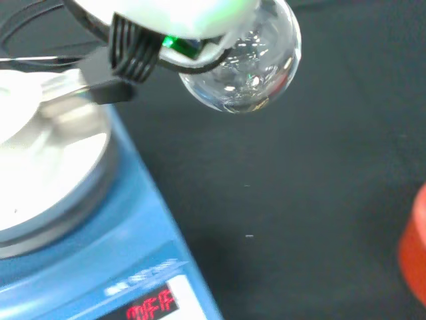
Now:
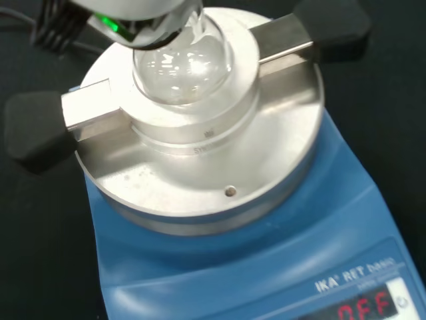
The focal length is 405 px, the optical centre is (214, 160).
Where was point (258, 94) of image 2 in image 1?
[49, 130]
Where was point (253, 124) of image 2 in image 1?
[47, 156]
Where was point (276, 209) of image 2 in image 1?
[78, 231]
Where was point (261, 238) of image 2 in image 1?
[61, 257]
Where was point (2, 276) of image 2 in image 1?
out of view
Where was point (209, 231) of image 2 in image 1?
[9, 256]
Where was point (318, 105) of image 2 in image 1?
[104, 137]
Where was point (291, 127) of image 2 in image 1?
[79, 155]
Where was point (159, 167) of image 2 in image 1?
out of view
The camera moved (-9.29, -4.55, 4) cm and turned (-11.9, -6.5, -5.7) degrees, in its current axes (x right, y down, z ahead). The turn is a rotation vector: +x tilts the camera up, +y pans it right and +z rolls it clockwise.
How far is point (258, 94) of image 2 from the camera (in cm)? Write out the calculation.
Same point in image 1: (49, 130)
Lens distortion: small
Without the rotation = (49, 130) rotated by (11.9, 6.5, 5.7) degrees = (103, 31)
Shift in x = 103 - 258 = -155 px
Pixels from centre = 103 - 214 = -111 px
Depth = (focal length × move right - pixels from centre × move ahead) / shift = (405 × (-9.29) - (-111) × 4) / (-155) = (-3762.45 - (-444)) / (-155) = -3318.45 / (-155) = 21.4 cm
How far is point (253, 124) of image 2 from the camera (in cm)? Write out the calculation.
Same point in image 1: (47, 156)
Lens distortion: small
Without the rotation = (47, 156) rotated by (11.9, 6.5, 5.7) degrees = (100, 58)
Shift in x = 100 - 253 = -153 px
Pixels from centre = 100 - 214 = -114 px
Depth = (focal length × move right - pixels from centre × move ahead) / shift = (405 × (-9.29) - (-114) × 4) / (-153) = (-3762.45 - (-456)) / (-153) = -3306.45 / (-153) = 21.6 cm
